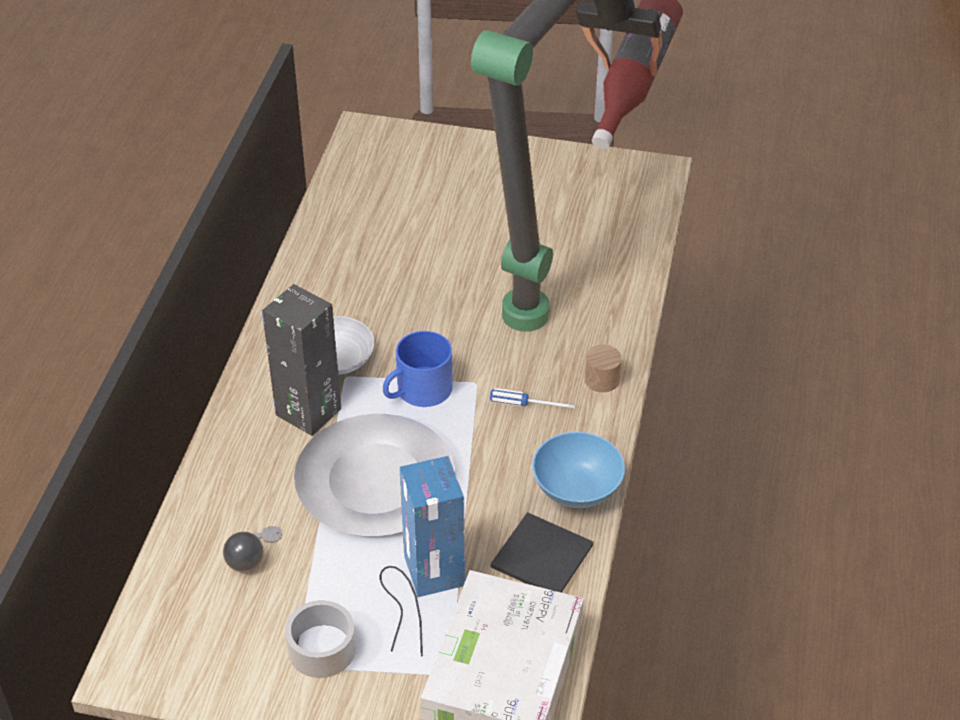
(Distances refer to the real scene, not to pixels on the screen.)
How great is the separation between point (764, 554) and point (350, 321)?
1.12 metres

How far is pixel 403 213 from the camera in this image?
2776 mm

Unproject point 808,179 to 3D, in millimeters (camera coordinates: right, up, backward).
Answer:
(834, 458, -4056)

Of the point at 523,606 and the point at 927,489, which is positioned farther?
the point at 927,489

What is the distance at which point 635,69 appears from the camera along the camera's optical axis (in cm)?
263.4

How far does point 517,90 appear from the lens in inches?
85.13

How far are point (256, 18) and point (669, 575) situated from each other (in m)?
2.22

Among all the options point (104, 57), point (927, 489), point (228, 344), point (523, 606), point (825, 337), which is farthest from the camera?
point (104, 57)

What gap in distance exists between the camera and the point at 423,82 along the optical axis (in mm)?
3427

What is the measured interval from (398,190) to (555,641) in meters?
1.02

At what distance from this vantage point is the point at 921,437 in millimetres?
3440

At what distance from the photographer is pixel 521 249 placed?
244.8 cm

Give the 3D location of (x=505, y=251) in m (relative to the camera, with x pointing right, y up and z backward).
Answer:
(0.040, 0.169, -2.487)

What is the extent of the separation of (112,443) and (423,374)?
0.47 m

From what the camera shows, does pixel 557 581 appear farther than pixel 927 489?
No

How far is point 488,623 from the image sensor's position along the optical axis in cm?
210.4

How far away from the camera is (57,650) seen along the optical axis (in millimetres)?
2250
